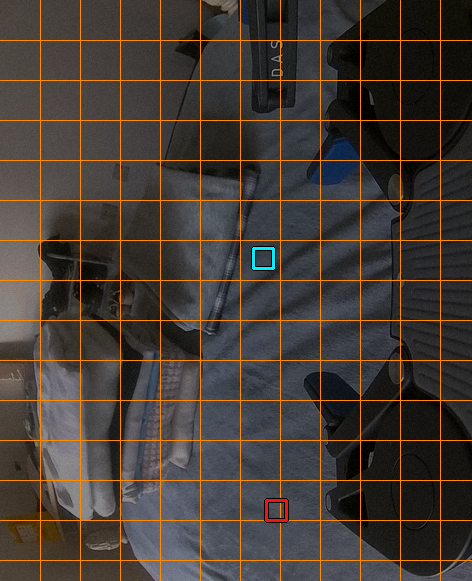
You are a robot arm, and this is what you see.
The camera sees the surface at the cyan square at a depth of 39.8 cm.
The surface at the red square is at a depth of 34.5 cm.
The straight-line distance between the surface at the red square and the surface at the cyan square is 35.7 cm.
